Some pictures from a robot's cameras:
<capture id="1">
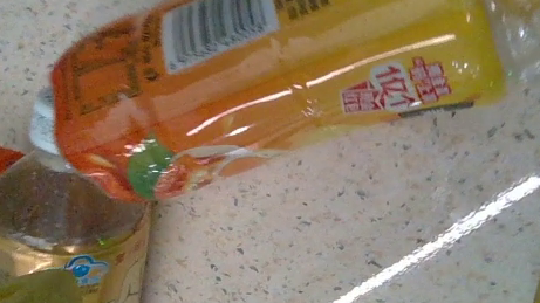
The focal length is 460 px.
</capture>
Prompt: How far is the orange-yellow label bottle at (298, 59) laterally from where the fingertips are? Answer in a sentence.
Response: Measured left/right from the fingertips, the orange-yellow label bottle at (298, 59) sits 2 mm to the left.

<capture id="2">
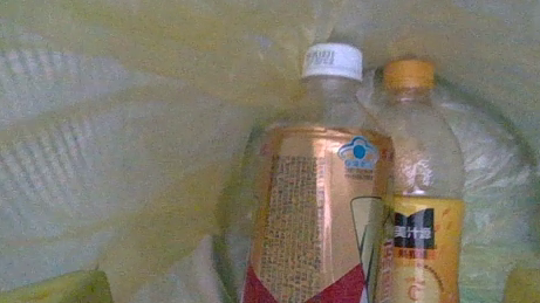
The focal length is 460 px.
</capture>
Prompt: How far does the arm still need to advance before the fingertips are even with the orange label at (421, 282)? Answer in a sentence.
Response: In the gripper's forward direction, the gap from the tips to the orange label at (421, 282) measures 102 mm.

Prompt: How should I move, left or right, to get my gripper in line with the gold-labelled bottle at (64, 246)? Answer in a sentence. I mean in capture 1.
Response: To reach the gold-labelled bottle at (64, 246), the hand has to go left.

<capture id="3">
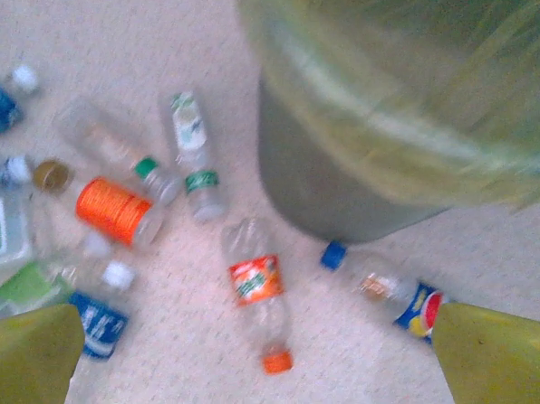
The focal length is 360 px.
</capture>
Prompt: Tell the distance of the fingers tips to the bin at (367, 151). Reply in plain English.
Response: Straight-line range from the fingertips to the bin at (367, 151): 120 mm.

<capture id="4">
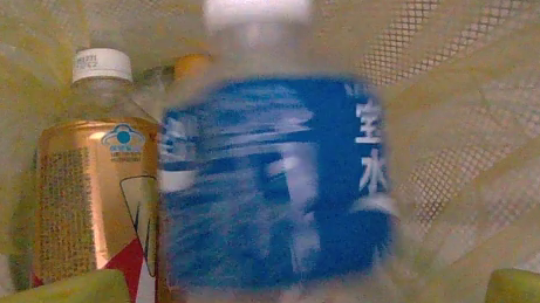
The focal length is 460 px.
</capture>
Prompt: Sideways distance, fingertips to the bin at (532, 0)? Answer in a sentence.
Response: To be in line with the bin at (532, 0), the fingertips should slide 66 mm to the right.

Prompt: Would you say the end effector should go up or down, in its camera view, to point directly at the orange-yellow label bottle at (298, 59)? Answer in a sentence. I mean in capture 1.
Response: Per the wrist feed, pointing the jaws at the orange-yellow label bottle at (298, 59) needs a move up.

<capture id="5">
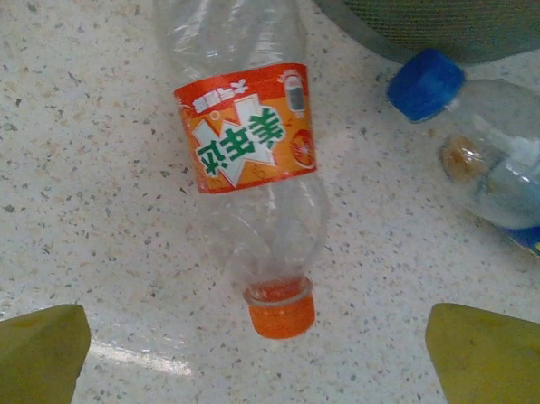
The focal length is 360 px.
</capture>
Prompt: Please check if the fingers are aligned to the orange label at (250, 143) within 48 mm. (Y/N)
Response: Y

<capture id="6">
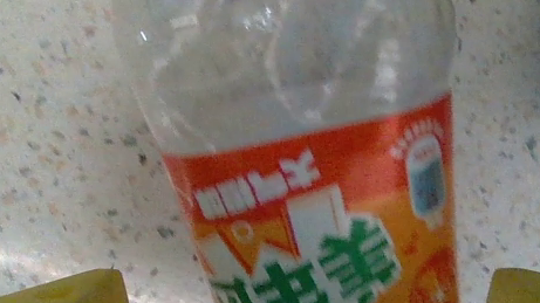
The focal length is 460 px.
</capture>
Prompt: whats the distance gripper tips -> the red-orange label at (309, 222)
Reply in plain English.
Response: Straight-line range from the fingertips to the red-orange label at (309, 222): 31 mm.

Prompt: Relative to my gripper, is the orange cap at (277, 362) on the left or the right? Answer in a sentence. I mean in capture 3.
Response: Aligning the TCP with the orange cap at (277, 362) requires a shift to the right.

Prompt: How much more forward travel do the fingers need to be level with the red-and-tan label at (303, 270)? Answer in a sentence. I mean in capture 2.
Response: The fingertips would draw level with the red-and-tan label at (303, 270) after a forward move of 71 mm.

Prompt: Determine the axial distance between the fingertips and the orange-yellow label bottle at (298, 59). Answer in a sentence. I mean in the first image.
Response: The forward distance from the fingertips along the approach axis to the orange-yellow label bottle at (298, 59) is 38 mm.

